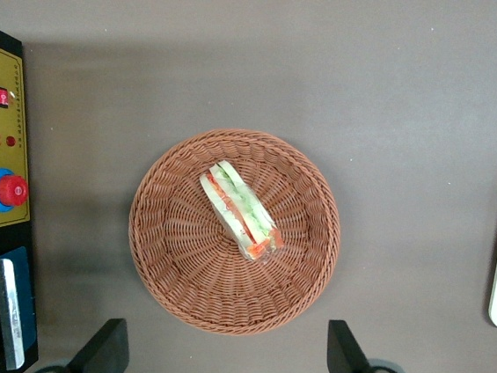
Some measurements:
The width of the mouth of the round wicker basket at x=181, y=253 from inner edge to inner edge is 11 inches.
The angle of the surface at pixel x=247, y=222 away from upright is 51°.
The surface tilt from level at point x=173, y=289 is 59°.
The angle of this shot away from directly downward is 6°.
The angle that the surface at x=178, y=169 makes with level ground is 62°.
